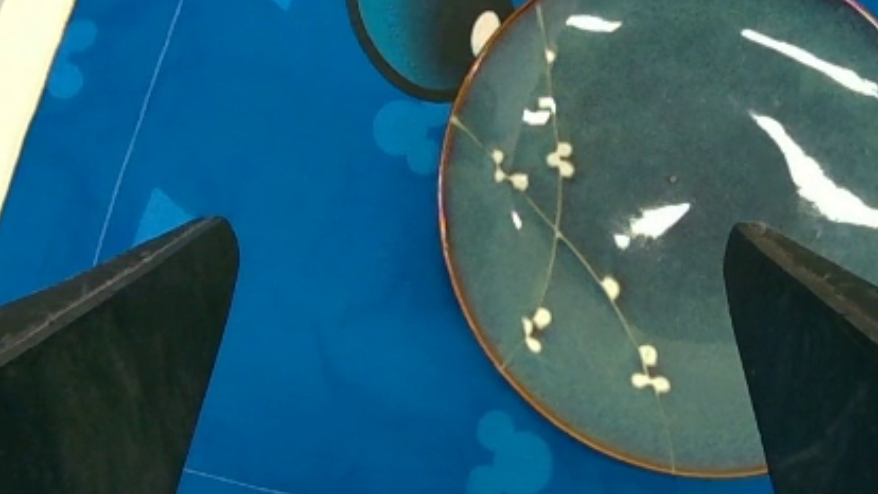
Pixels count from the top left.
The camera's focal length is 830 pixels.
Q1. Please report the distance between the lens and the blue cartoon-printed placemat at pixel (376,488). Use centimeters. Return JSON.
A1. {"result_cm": 32.3}

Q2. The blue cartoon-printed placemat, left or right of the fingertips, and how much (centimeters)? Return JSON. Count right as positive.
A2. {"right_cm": -4.7}

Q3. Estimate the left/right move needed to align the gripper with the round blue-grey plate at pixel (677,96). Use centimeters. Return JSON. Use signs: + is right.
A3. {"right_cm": 7.6}

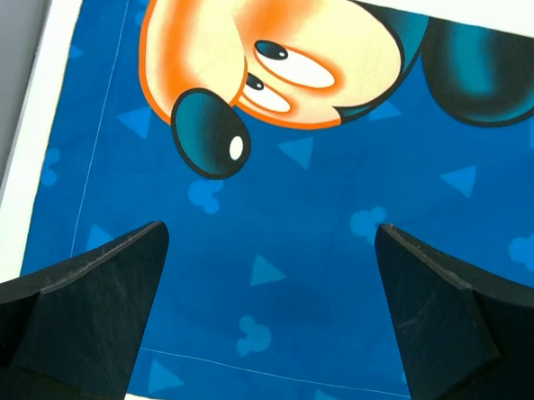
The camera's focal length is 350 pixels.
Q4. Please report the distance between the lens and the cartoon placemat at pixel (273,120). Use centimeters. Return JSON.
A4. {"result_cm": 33.3}

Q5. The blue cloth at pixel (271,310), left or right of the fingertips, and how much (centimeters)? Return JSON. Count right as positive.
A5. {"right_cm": -0.7}

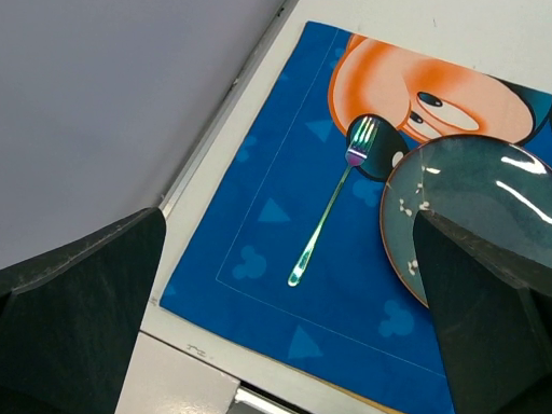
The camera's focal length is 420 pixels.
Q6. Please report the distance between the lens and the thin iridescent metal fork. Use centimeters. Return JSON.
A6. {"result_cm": 50.3}

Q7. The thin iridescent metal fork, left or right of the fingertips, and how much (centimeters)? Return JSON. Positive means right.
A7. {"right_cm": 7.6}

